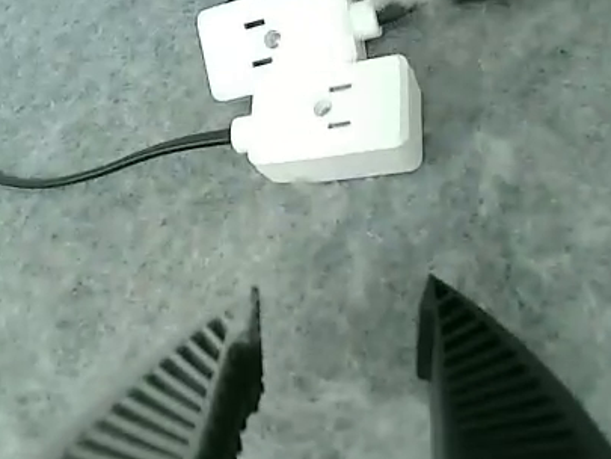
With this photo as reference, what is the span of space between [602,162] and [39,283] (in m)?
0.183

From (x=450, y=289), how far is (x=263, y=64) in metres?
0.111

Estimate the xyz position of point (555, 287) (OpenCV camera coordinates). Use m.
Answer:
(0.064, 0.015, 0.174)

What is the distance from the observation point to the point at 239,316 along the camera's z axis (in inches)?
4.75

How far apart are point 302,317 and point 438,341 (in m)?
0.085

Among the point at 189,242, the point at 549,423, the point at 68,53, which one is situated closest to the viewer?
the point at 549,423

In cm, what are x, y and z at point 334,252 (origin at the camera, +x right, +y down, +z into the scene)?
(0.8, 0.7, 20.0)

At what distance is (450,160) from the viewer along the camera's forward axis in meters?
0.197

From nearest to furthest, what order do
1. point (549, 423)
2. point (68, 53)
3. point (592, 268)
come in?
point (549, 423) < point (592, 268) < point (68, 53)

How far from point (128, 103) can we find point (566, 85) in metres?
0.154

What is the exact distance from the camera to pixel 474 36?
0.694ft

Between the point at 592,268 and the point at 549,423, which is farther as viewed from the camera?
the point at 592,268

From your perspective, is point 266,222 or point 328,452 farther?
point 266,222

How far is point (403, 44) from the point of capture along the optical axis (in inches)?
8.67

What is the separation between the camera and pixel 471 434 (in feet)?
0.298

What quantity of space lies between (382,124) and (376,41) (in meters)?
0.051

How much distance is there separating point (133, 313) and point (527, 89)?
5.47 inches

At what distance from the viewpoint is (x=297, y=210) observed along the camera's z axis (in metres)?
0.210

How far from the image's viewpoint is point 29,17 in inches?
11.65

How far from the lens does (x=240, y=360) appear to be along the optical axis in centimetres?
11.2

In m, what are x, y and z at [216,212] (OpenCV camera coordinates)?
(-0.029, -0.006, 0.221)

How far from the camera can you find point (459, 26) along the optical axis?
0.215 metres

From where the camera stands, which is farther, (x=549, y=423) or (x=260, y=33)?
(x=260, y=33)
